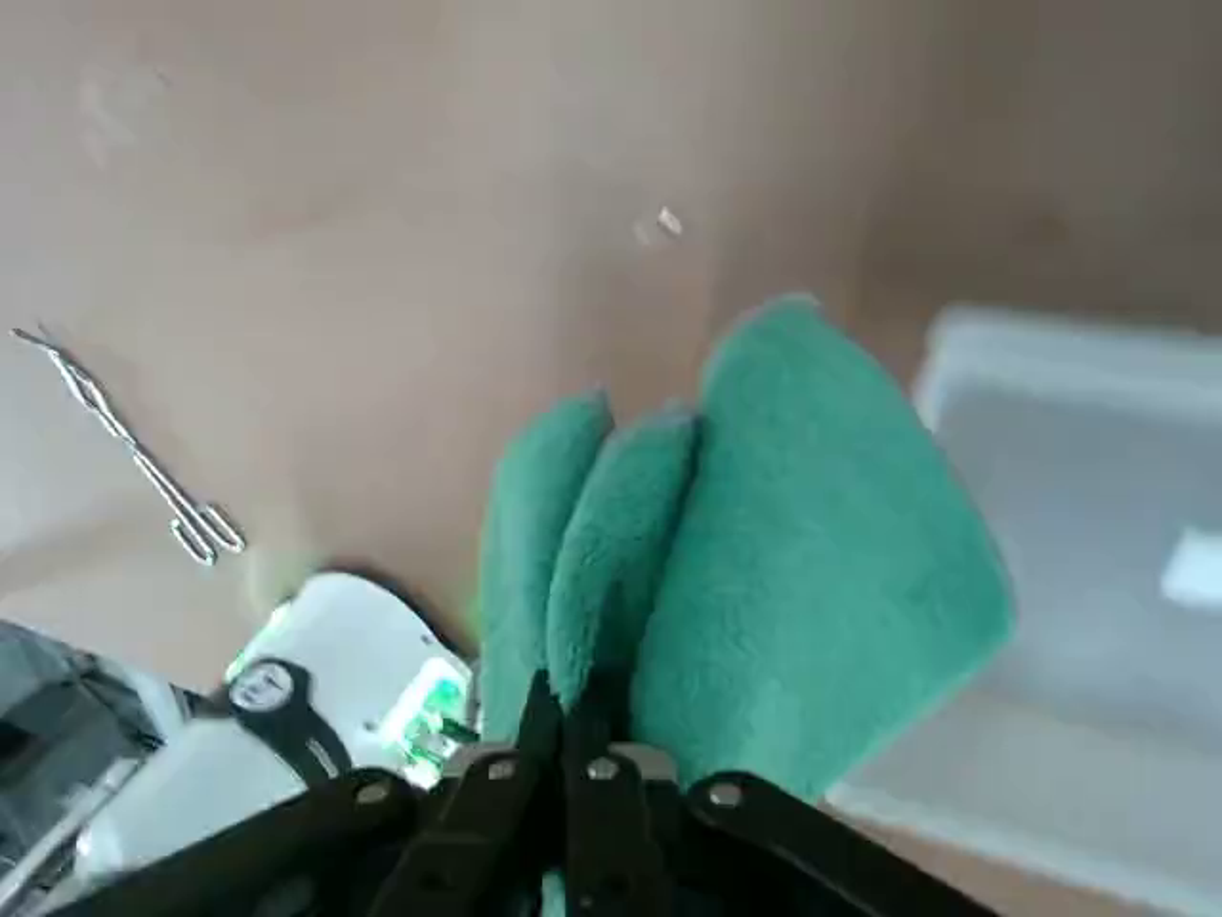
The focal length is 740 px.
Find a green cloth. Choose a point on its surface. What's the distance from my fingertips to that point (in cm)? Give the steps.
Where the fingertips would meet: at (575, 709), depth ≈ 15.6 cm
Green cloth: at (778, 558), depth ≈ 19.1 cm
Ahead = object depth − fingertip depth = 19.1 − 15.6 = 3.5 cm
Right of the fingertips ≈ 5.0 cm
Down from the fingertips ≈ -2.8 cm
Distance = √(ahead² + right² + down²) = √(3.5² + 5.0² + (-2.8)²) = 6.7 cm
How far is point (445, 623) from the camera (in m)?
0.590
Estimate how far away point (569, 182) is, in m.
0.375
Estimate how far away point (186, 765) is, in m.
0.447
